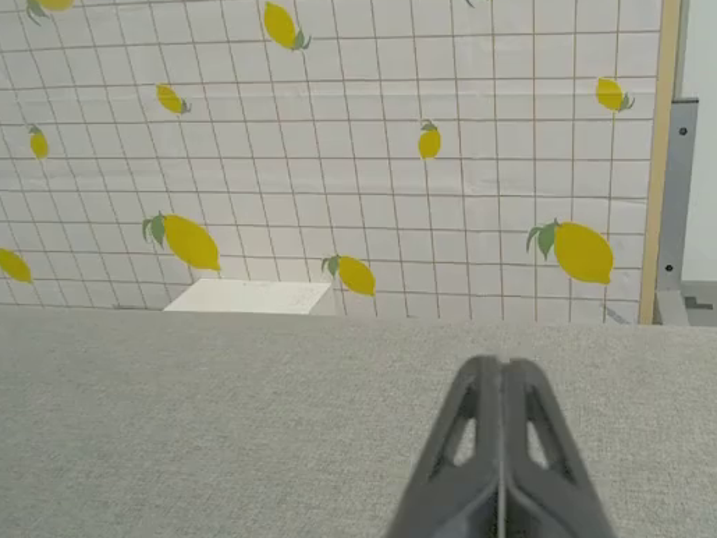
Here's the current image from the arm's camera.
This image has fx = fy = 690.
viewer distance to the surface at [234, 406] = 0.394 m
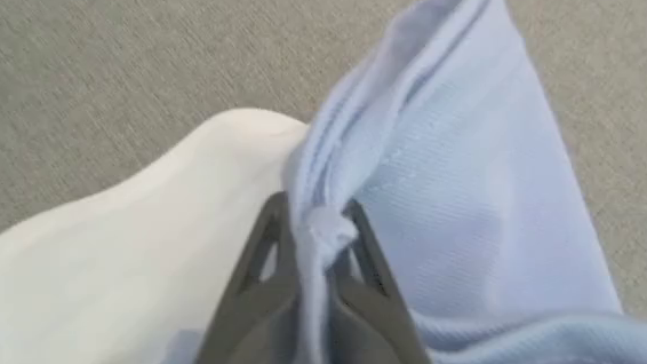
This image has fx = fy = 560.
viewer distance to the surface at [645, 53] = 0.275 m
